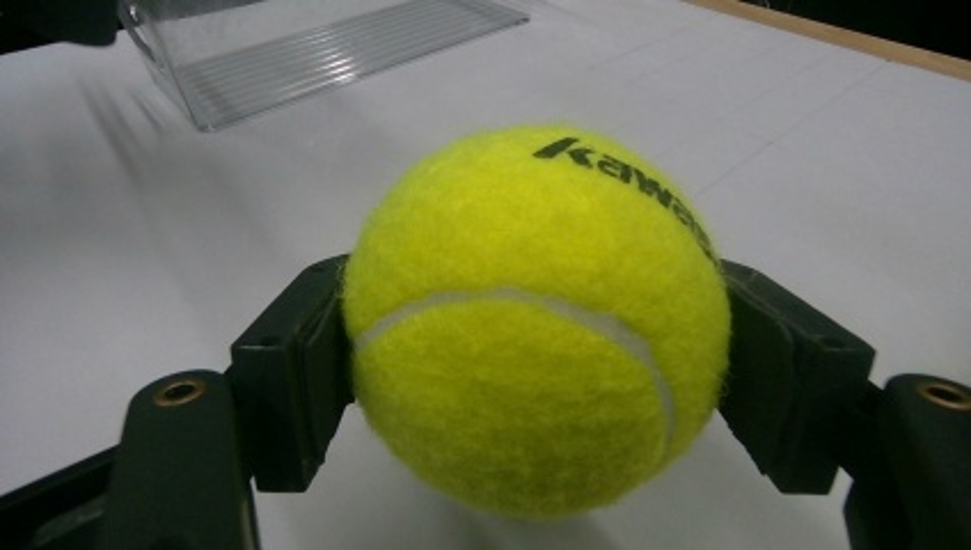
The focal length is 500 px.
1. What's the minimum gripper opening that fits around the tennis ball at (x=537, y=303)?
47 millimetres
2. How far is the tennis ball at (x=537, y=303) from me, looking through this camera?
52 millimetres
